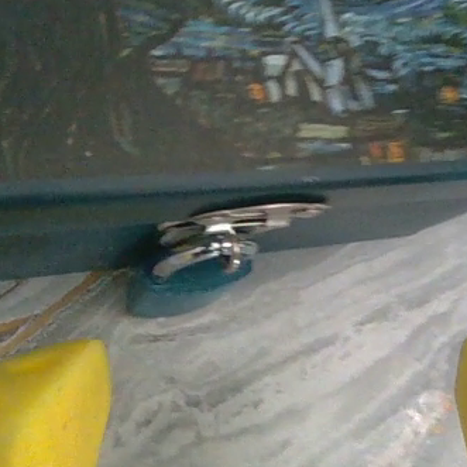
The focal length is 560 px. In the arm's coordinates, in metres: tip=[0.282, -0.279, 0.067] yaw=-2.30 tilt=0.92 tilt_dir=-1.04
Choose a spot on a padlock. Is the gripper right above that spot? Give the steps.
Padlock: at (192, 282)
Going straight down, the gripper lands at: (207, 381)
Gap right in the picture ~ -0.011 m
Gap up in the picture ~ 0.018 m
Picture right, in the arm's axes = (cos(yaw), sin(yaw)) = (cos(-2.30), sin(-2.30)) = (-0.666, -0.746)
Picture up, in the arm's axes = (-sin(yaw), cos(yaw)) = (0.746, -0.666)
Move = gap right * picture right + gap up * picture up = -0.011 * (-0.666, -0.746) + 0.018 * (0.746, -0.666) = (0.021, -0.004) m
New position = tip + move = (0.282, -0.279) + (0.021, -0.004) = (0.303, -0.283) m
Distance to move = sqrt(0.021**2 + (-0.004)**2) = 0.021 m
Lined up (within 0.02 m)? 0.021 >= 0.02, so no
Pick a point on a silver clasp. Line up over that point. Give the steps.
Silver clasp: at (240, 219)
Going straight down, the gripper lands at: (207, 381)
Gap right in the picture ~ -0.011 m, after correcting for the viewing angle (in raw pixels, the point is right of the landing spot)
Gap up in the picture ~ 0.023 m
Picture right, in the arm's axes = (cos(yaw), sin(yaw)) = (cos(-2.30), sin(-2.30)) = (-0.666, -0.746)
Picture up, in the arm's axes = (-sin(yaw), cos(yaw)) = (0.746, -0.666)
Move = gap right * picture right + gap up * picture up = -0.011 * (-0.666, -0.746) + 0.023 * (0.746, -0.666) = (0.024, -0.007) m
New position = tip + move = (0.282, -0.279) + (0.024, -0.007) = (0.306, -0.286) m
Distance to move = sqrt(0.024**2 + (-0.007)**2) = 0.025 m
Lined up to begin with (within 0.02 m)? 0.025 >= 0.02, so no
